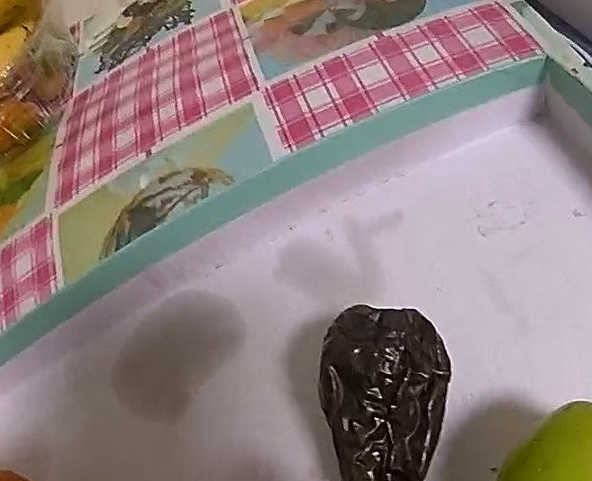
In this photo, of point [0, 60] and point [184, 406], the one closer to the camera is point [184, 406].
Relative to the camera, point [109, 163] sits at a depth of 27 centimetres.
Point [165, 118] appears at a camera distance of 27 centimetres.
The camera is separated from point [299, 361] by 18 centimetres.
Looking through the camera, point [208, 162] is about 24 centimetres away.
